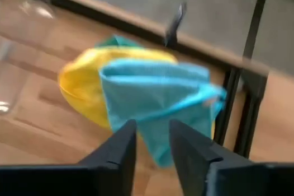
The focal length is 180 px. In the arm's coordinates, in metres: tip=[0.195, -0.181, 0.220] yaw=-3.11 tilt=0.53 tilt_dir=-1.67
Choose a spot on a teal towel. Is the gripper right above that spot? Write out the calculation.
Teal towel: pixel (150, 92)
Where the gripper would land: (134, 126)
Error right in the image ≈ 0.023 m
Error up in the image ≈ 0.053 m
Image right, in the arm's axes = (cos(yaw), sin(yaw)) = (cos(-3.11), sin(-3.11)) = (-1.000, -0.032)
Image up, in the arm's axes = (-sin(yaw), cos(yaw)) = (0.032, -1.000)
Move = error right · image right + error up · image up = 0.023 · (-1.000, -0.032) + 0.053 · (0.032, -1.000) = (-0.021, -0.054) m
Goal = tip + move = (0.195, -0.181) + (-0.021, -0.054) = (0.174, -0.235) m
Distance to move = √((-0.021)² + (-0.054)²) = 0.058 m
Lined up (within 0.02 m)? 0.058 ≥ 0.02, so no
